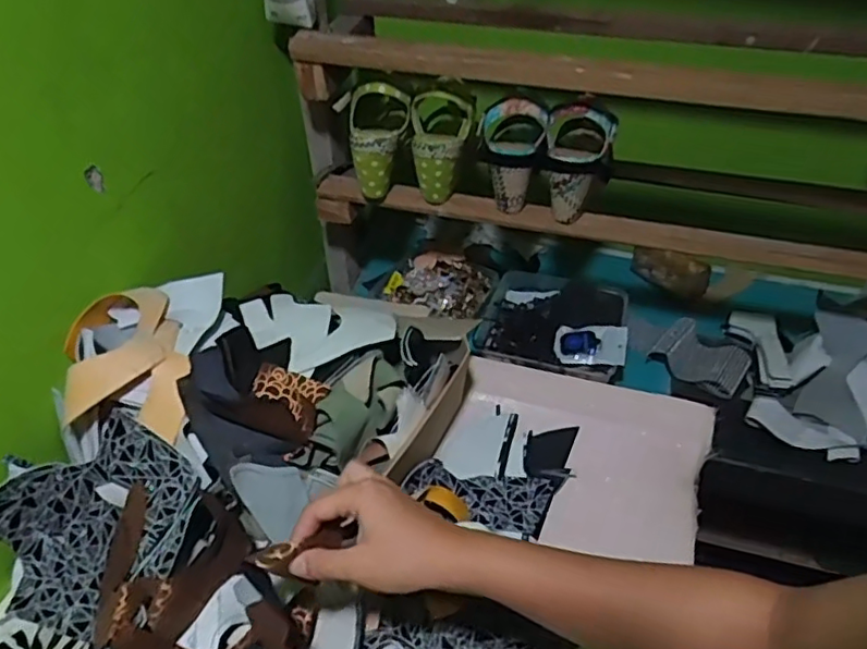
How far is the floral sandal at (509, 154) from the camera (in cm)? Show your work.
Opposite edges: (535, 100), (500, 211)
Real size ≈ 14.6 cm
Size in pixels = √((535 - 500)² + (211 - 100)²) = 116 px
Focal length ≈ 650 px
Distance = focal length × real size / size in pixels = 650 × 14.6 / 116 = 81.8 cm
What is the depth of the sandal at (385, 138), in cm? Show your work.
Opposite edges: (383, 81), (372, 201)
Real size ≈ 15.3 cm
Size in pixels = √((383 - 372)² + (201 - 81)²) = 121 px
Distance = focal length × real size / size in pixels = 650 × 15.3 / 121 = 82.2 cm
